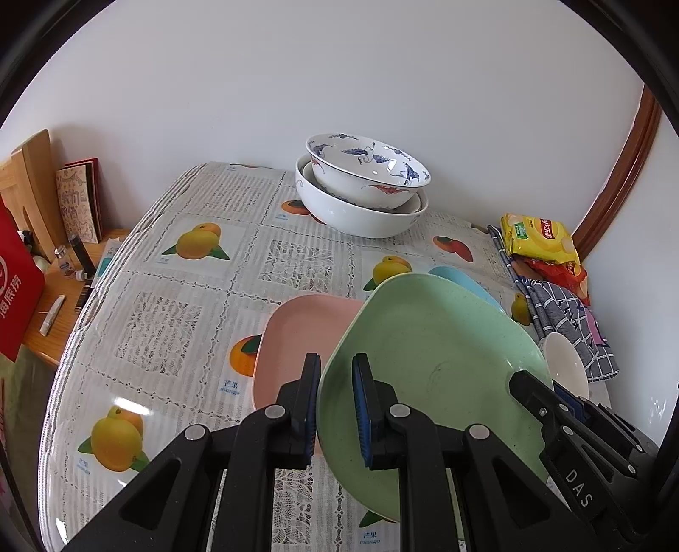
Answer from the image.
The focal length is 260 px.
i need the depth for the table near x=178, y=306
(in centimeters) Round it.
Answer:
23
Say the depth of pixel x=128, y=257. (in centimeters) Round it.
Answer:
24
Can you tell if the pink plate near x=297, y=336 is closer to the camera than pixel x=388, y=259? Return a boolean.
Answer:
True
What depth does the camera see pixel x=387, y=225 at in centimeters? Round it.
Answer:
31
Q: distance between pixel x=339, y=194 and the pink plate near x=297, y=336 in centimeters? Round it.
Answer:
19
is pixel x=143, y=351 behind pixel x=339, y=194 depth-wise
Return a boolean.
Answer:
False
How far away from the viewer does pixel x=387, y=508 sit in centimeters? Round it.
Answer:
8
